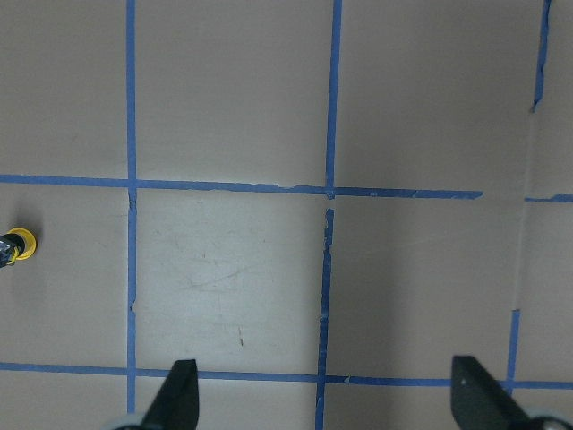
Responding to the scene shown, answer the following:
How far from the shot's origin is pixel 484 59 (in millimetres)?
490

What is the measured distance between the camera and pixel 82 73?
0.490 metres

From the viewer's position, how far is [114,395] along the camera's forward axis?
1.738ft

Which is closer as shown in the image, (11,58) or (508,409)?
(508,409)

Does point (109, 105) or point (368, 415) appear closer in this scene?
point (109, 105)

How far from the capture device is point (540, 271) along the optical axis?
20.29 inches

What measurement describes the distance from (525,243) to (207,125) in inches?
16.34

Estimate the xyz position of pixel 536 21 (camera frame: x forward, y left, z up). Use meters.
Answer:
(0.485, -0.291, 0.230)

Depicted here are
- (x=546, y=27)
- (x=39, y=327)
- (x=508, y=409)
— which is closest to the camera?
(x=508, y=409)

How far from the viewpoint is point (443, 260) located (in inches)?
20.22

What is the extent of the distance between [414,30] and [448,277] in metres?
0.300

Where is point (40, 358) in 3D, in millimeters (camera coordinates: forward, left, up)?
(525, 315, -180)

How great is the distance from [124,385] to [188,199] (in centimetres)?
25.3

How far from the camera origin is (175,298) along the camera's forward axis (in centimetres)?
51.8

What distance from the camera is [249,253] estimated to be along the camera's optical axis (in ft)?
1.681

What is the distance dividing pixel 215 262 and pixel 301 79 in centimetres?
24.5

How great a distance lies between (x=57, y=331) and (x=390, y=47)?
1.759 ft

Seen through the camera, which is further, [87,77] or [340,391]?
[340,391]

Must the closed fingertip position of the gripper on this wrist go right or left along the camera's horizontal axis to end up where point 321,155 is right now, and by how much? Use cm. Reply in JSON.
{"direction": "right", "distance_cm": 2.7}

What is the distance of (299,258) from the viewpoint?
51.3 centimetres

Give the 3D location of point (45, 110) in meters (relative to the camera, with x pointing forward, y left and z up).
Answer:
(0.494, 0.291, 0.127)

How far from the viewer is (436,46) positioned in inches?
19.21

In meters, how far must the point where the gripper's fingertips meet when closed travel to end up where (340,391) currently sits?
0.409

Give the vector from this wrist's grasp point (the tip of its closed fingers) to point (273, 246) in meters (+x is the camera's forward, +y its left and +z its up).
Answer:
(0.351, 0.031, 0.020)

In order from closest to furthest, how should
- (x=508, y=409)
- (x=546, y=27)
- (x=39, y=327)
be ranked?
1. (x=508, y=409)
2. (x=546, y=27)
3. (x=39, y=327)

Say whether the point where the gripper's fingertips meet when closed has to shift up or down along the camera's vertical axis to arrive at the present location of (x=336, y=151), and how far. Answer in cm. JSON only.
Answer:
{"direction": "up", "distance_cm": 13.6}

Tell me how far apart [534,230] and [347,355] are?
278 millimetres
